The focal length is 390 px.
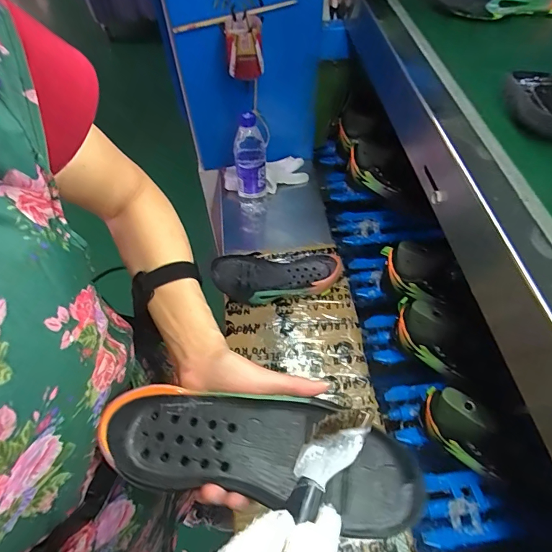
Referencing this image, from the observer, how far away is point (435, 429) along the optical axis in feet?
1.926

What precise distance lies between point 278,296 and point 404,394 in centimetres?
28.3

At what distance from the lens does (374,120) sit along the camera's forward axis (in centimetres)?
90.6

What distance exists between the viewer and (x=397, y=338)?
0.695m

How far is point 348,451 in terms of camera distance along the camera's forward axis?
0.223 metres

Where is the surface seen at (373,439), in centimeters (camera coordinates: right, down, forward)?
(8.0, 13.4, 31.8)

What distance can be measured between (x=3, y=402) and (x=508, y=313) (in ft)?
2.368

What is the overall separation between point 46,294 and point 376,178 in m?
0.803

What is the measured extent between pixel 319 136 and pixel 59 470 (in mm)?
951

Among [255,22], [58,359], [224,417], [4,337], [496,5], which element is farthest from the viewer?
[255,22]

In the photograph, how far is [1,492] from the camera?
20.9 centimetres

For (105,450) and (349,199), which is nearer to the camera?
(105,450)

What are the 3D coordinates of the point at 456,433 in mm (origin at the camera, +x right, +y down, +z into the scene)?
(262, 230, 567)

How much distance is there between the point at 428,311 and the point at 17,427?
0.581 metres

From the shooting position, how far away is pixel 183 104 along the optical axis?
89.3 cm

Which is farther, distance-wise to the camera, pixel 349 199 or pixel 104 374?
pixel 349 199

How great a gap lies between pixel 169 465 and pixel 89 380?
10.5 centimetres

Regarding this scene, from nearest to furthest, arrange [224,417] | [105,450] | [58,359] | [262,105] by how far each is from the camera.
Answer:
[58,359]
[105,450]
[224,417]
[262,105]

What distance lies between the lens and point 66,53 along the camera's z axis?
0.819 feet

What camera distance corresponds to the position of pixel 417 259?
70.6cm

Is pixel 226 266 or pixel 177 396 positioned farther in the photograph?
pixel 226 266

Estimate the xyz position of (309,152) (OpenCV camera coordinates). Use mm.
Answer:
(89, -332, 1044)

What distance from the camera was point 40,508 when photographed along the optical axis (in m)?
0.259
